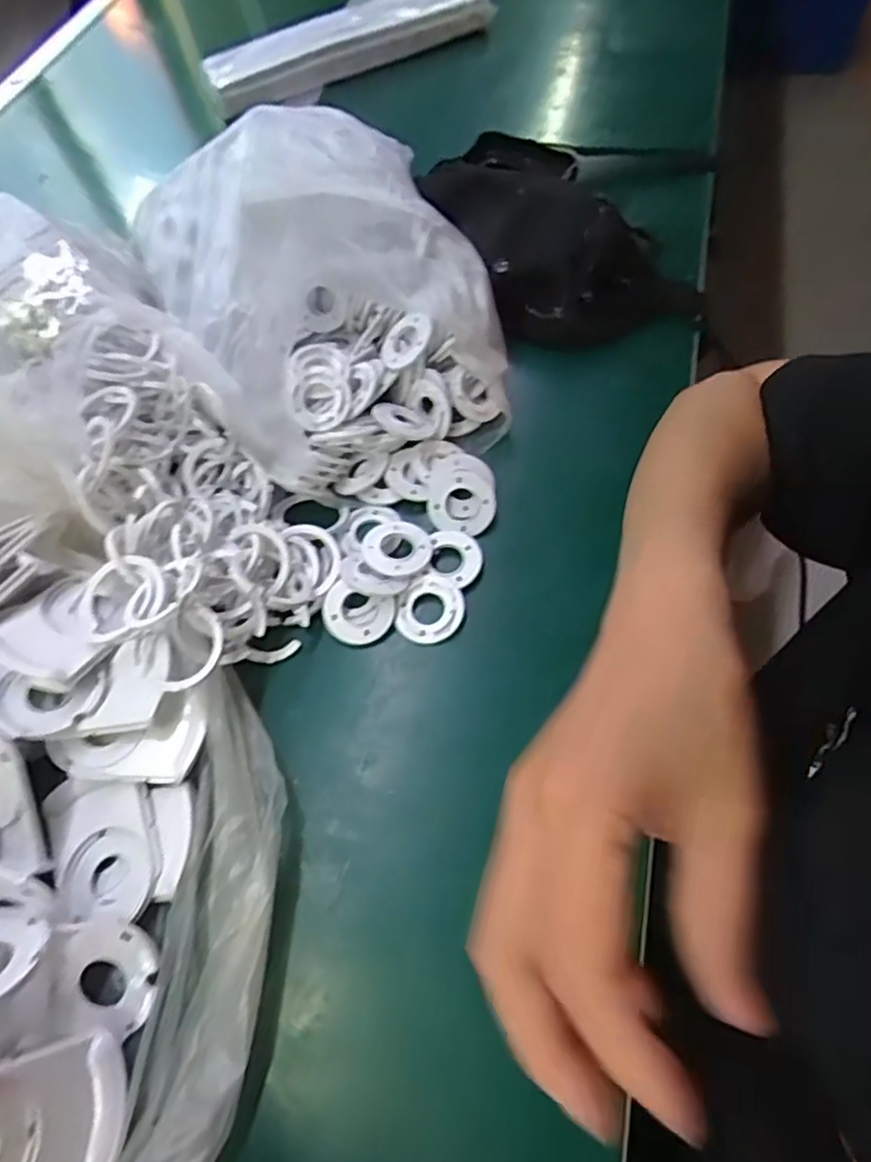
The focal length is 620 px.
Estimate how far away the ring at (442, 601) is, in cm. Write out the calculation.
Endpoints: (430, 572), (430, 645)
Real span ≈ 4.6 cm
Span in the image = 645 - 572 = 73 px
Distance from the camera = focal length × real span / span in the image = 620 × 4.6 / 73 = 39.1 cm
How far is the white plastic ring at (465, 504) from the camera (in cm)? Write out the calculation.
Endpoints: (426, 504), (496, 504)
Real span ≈ 4.7 cm
Span in the image = 496 - 426 = 70 px
Distance from the camera = focal length × real span / span in the image = 620 × 4.7 / 70 = 41.6 cm
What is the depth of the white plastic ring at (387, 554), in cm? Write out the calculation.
Endpoints: (360, 549), (432, 549)
Real span ≈ 4.6 cm
Span in the image = 432 - 360 = 72 px
Distance from the camera = focal length × real span / span in the image = 620 × 4.6 / 72 = 39.6 cm
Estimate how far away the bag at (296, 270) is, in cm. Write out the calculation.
Endpoints: (278, 106), (484, 444)
Real span ≈ 29.2 cm
Span in the image = √((484 - 278)² + (444 - 106)²) = 396 px
Distance from the camera = focal length × real span / span in the image = 620 × 29.2 / 396 = 45.7 cm
